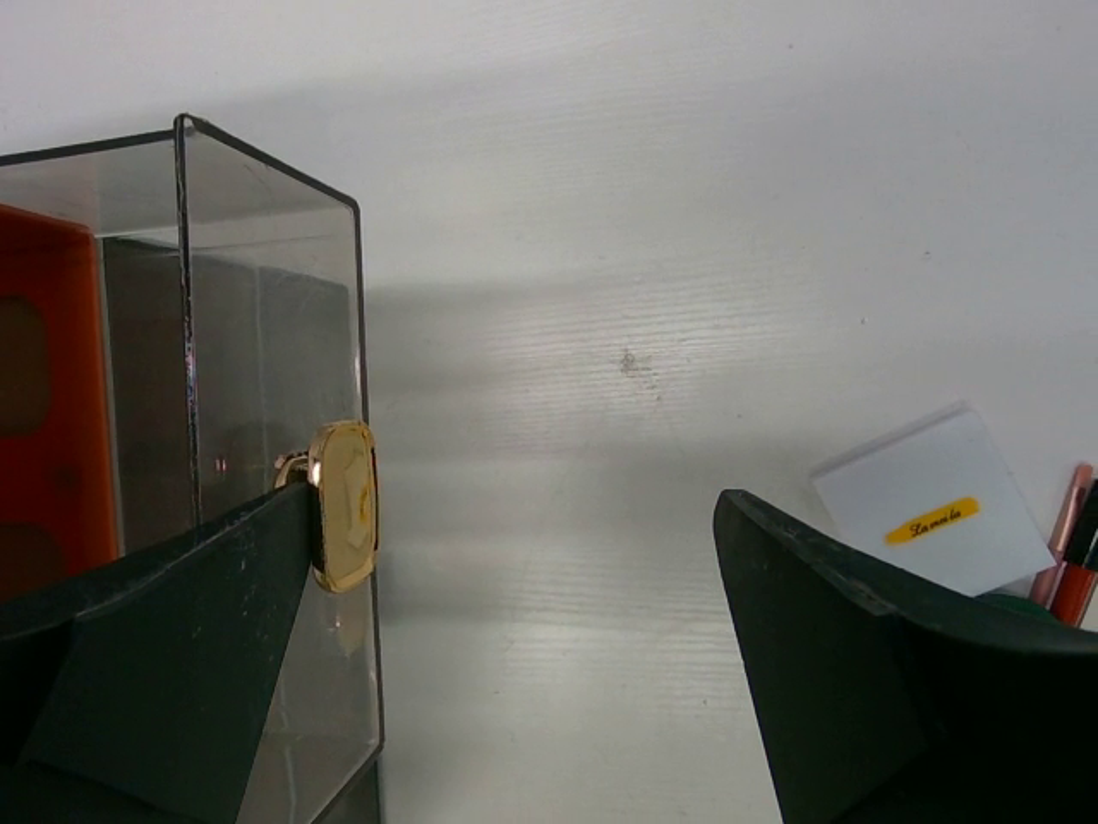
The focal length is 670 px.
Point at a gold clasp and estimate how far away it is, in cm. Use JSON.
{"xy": [343, 507], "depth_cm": 15.2}
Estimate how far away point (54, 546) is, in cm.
21.8
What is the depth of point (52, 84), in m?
0.415
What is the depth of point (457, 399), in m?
0.357
